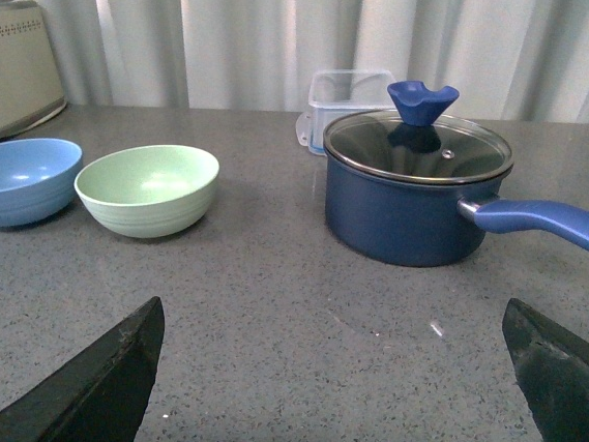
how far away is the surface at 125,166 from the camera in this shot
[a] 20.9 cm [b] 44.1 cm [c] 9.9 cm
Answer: b
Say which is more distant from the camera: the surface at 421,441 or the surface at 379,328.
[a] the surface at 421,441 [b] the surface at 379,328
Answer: b
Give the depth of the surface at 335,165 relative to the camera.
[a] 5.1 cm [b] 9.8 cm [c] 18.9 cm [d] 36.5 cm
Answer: d
